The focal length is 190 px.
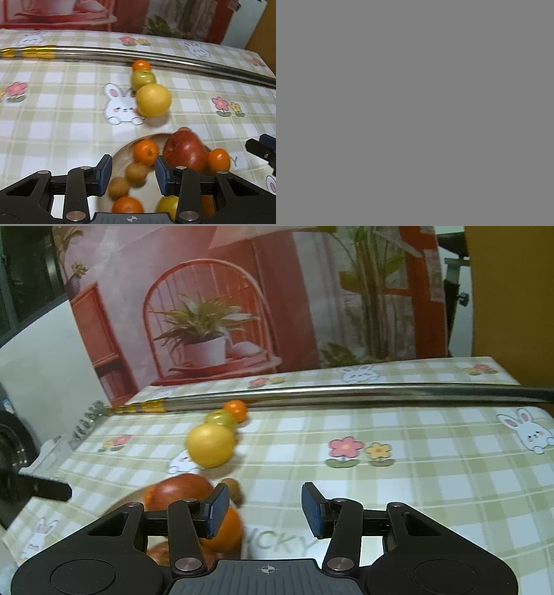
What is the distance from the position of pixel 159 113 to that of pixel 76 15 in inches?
20.86

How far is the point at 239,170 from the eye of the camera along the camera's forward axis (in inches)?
11.20

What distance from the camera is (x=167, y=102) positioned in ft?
0.981

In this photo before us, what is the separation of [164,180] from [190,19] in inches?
29.82

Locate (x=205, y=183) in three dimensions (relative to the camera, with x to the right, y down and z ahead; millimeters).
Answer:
(36, 38, 92)

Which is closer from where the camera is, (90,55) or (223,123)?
(223,123)

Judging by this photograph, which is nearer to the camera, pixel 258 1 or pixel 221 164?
pixel 221 164

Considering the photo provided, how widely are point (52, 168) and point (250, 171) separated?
12.68 inches

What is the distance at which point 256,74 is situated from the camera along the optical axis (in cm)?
45.4

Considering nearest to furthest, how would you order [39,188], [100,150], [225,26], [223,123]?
[39,188] → [100,150] → [223,123] → [225,26]

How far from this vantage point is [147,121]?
1.039ft

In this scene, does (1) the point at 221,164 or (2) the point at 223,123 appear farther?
(2) the point at 223,123

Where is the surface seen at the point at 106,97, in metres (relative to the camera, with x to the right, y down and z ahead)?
(-0.055, -0.025, 0.334)

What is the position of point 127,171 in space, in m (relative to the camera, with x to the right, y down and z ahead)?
(-0.012, 0.072, 0.227)

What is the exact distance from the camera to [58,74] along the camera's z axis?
0.349 metres

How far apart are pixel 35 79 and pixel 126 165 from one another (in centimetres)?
24.3

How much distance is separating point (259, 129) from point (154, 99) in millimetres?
255

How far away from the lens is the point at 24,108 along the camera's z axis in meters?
0.285

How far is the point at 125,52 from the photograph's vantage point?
1.280ft

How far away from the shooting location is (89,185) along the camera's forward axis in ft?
0.308

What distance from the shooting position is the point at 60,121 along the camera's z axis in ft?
0.931

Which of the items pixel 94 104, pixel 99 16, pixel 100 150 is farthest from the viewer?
pixel 99 16

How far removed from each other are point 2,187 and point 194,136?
266mm
